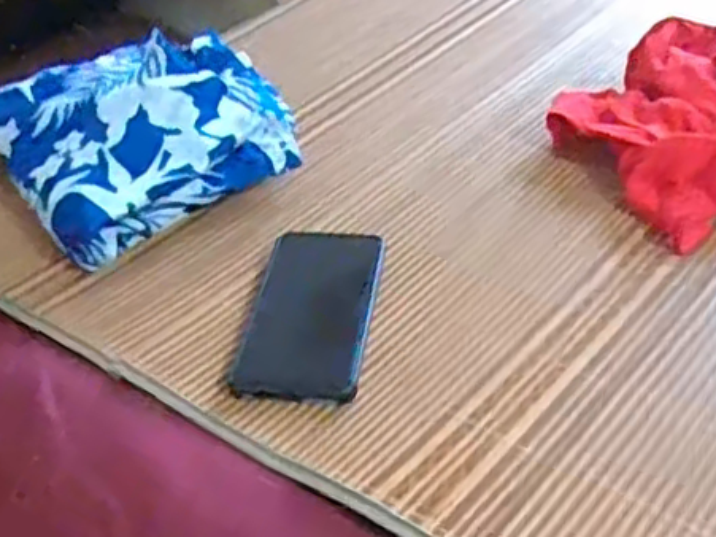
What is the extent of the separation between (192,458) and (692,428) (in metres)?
0.278

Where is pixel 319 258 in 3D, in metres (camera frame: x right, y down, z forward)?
(-0.026, -0.007, 0.651)

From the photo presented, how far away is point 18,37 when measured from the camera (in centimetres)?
195.3

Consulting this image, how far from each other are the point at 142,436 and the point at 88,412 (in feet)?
0.152

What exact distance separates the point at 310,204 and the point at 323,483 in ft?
0.878

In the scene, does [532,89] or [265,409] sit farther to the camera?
[532,89]

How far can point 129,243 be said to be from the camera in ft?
2.297

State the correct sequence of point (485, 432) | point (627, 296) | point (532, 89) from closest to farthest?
point (485, 432), point (627, 296), point (532, 89)

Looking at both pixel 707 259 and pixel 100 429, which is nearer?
pixel 100 429

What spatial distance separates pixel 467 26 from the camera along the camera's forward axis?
3.208ft

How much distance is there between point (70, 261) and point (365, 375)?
25.1cm

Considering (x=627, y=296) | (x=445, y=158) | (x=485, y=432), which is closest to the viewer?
(x=485, y=432)

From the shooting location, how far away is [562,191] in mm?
722

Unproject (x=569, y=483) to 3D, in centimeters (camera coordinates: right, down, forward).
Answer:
(11.1, 11.3, 49.7)

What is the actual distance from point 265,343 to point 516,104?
36.7cm

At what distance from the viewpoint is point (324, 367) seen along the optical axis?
594mm

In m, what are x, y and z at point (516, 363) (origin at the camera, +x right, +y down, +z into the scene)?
(0.096, 0.057, 0.575)

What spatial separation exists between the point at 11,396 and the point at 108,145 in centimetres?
19.1

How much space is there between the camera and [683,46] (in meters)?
0.756

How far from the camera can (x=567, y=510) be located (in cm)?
48.3

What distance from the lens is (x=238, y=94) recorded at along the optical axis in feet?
2.407

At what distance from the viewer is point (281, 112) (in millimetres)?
776

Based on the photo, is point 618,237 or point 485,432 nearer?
point 485,432
